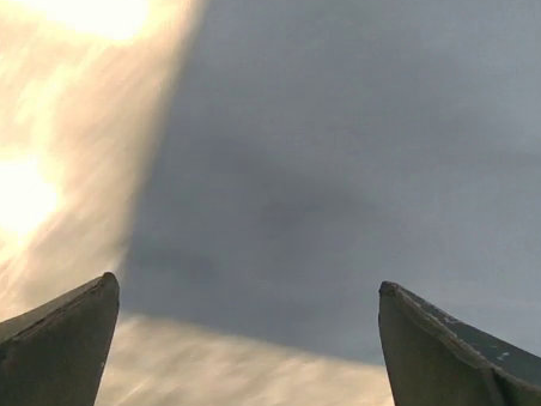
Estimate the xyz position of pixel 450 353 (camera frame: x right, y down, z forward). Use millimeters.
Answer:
(35, 29, 89)

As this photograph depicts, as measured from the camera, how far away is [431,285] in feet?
0.961

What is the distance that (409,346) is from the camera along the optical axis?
0.114 metres

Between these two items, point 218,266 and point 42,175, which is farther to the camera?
point 218,266

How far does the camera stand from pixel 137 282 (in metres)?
0.235

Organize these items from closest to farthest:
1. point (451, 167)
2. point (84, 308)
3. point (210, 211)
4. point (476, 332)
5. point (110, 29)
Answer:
point (476, 332) < point (84, 308) < point (110, 29) < point (210, 211) < point (451, 167)

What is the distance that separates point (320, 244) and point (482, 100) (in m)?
0.124

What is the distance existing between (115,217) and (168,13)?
0.096 metres

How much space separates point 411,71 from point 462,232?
0.105 meters

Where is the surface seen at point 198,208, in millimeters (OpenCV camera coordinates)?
(-36, 3, 236)

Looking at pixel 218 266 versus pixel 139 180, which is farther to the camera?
pixel 218 266

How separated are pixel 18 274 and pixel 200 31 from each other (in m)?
0.142

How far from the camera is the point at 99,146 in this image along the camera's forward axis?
21.5 centimetres

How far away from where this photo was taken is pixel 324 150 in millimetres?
249

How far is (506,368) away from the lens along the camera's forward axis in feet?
0.258

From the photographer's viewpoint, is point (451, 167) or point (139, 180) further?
point (451, 167)

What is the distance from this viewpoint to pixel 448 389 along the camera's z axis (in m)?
0.090

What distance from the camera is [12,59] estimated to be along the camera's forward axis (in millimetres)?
197

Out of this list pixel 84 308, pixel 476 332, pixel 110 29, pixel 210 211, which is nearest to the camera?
pixel 476 332

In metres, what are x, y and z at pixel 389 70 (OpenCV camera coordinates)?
(0.062, -0.069, 0.249)

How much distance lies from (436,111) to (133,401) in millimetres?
232

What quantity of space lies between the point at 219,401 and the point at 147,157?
0.485ft

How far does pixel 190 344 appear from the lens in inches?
9.97
